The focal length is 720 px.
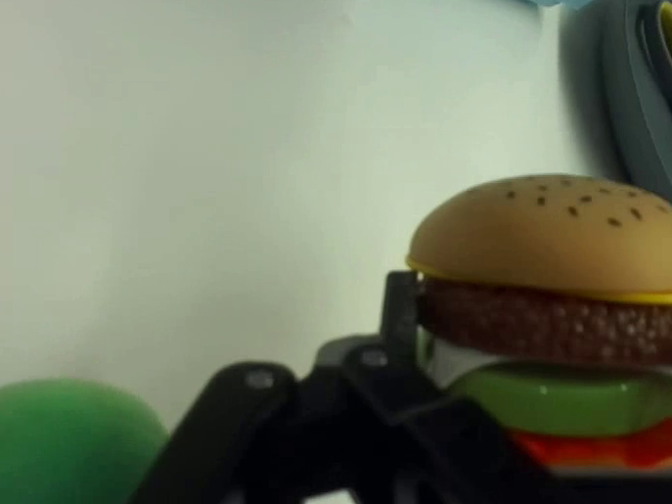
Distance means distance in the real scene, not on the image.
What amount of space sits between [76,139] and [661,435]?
0.525ft

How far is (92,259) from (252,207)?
52mm

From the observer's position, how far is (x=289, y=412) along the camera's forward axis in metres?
0.12

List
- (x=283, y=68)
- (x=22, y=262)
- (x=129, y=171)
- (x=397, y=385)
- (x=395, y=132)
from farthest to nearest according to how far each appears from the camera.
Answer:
(x=395, y=132) > (x=283, y=68) > (x=129, y=171) > (x=22, y=262) > (x=397, y=385)

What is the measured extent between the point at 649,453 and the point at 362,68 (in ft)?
0.62

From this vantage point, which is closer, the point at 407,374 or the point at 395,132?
the point at 407,374

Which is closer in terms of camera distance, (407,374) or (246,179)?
(407,374)

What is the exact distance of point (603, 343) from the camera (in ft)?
0.41

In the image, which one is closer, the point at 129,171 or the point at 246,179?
the point at 129,171

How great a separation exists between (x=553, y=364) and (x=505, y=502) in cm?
5.3

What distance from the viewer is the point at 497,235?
0.441ft

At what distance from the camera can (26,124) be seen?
0.632 ft

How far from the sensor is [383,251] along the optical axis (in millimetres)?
255

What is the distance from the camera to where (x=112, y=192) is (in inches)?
7.93

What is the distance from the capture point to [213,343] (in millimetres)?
208

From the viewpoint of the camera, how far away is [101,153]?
20.2cm

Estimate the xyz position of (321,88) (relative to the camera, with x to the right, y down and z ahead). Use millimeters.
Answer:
(-5, -59, 258)

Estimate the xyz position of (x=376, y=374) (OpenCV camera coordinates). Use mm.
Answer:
(7, 20, 119)

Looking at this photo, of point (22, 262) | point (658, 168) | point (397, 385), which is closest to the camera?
point (397, 385)

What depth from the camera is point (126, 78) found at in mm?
212

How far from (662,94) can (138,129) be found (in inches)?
13.46

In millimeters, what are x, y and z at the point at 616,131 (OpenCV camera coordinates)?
(152, -65, 372)
